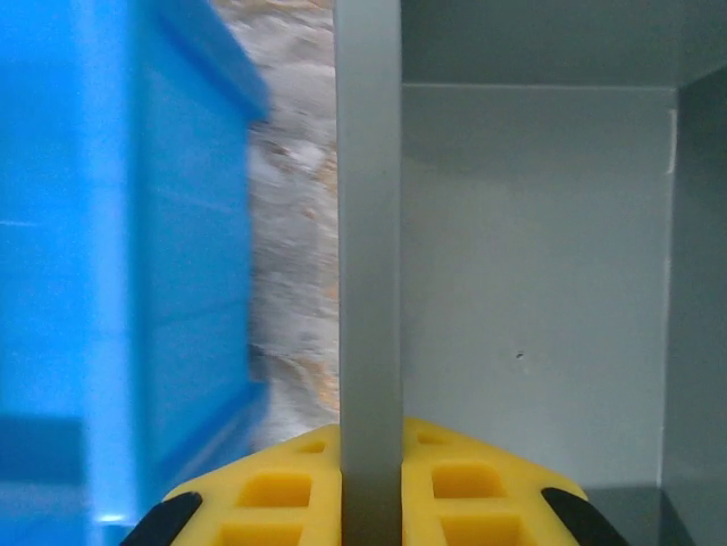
<question>Is the gap between the camera and the thin grey wall near (369, 228) smaller than 5 in?
1. No 2. Yes</question>
<answer>2</answer>
<question>Would you say point (398, 502) or point (50, 332) is farther from the camera?
1. point (398, 502) 2. point (50, 332)</question>
<answer>2</answer>
<question>I need to know which of point (181, 489) and point (286, 306) is farther from the camera.
1. point (286, 306) 2. point (181, 489)</question>
<answer>1</answer>
<question>Estimate how far from the lens point (270, 440) is.
1. 8.2 in 2. 17.6 in</question>
<answer>1</answer>
<question>does point (578, 248) exceed 4.2 in in distance from the camera
1. Yes 2. No</question>
<answer>1</answer>
<question>I want to know how far point (541, 267) is from the camera.
1. 4.1 in 2. 7.4 in</question>
<answer>2</answer>
